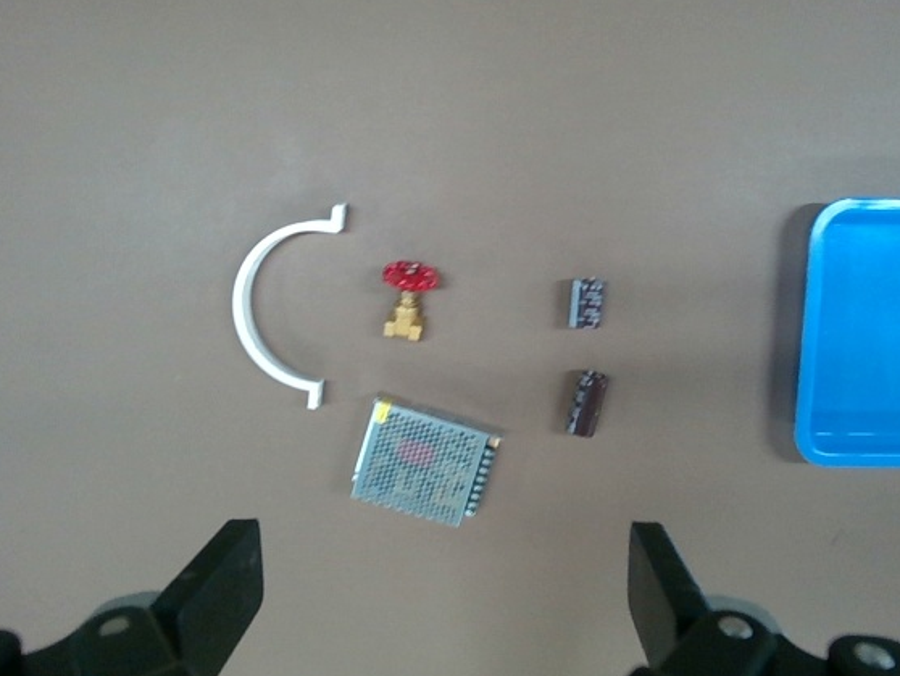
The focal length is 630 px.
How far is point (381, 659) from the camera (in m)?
0.671
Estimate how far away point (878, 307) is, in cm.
63.0
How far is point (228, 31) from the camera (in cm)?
58.8
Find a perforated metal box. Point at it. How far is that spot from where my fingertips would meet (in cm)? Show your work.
Where the fingertips would meet: at (444, 556), depth: about 16.4 cm
Perforated metal box: at (426, 459), depth: about 60.9 cm
Forward = object depth - fingertip depth = 60.9 - 16.4 = 44.5 cm
Right of the fingertips: about -4.6 cm
Down from the fingertips: about 7.3 cm
Total distance = sqrt(forward^2 + right^2 + down^2) = sqrt(44.5^2 + (-4.6)^2 + 7.3^2) = 45.3 cm
